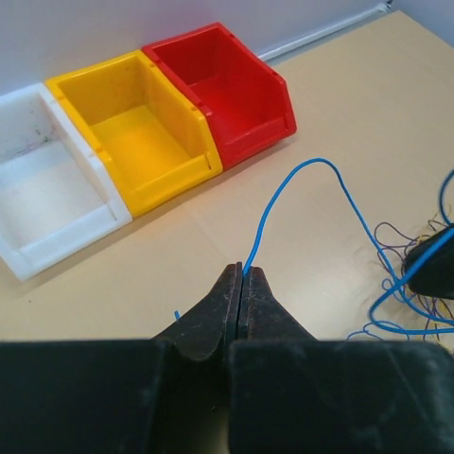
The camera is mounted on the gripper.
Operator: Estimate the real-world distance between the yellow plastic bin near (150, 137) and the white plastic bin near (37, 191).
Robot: The distance is about 149 mm.
